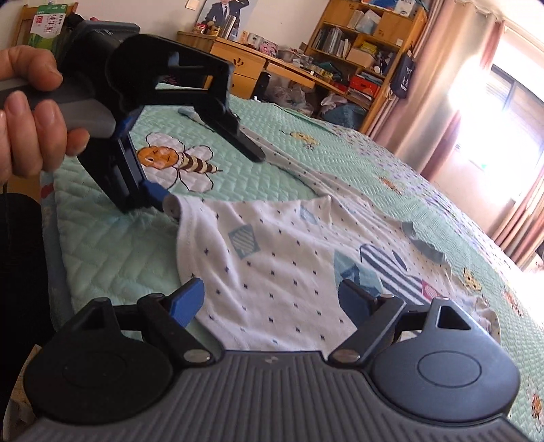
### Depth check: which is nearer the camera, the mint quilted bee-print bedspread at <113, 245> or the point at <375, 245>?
The mint quilted bee-print bedspread at <113, 245>.

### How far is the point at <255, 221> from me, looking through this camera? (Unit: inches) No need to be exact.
Approx. 10 inches.

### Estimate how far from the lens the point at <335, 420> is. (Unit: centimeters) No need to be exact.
Approx. 4 centimeters.

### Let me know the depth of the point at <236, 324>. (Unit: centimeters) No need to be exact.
Approx. 18 centimeters.

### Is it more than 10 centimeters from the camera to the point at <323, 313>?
Yep.

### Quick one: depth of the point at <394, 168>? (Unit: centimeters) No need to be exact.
Approx. 115 centimeters.

